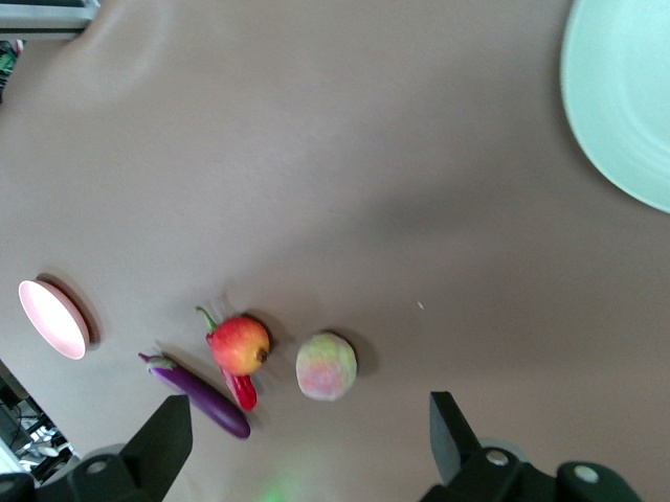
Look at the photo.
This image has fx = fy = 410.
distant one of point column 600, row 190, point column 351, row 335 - point column 351, row 335
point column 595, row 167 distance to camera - 305 millimeters
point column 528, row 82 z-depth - 300 millimeters
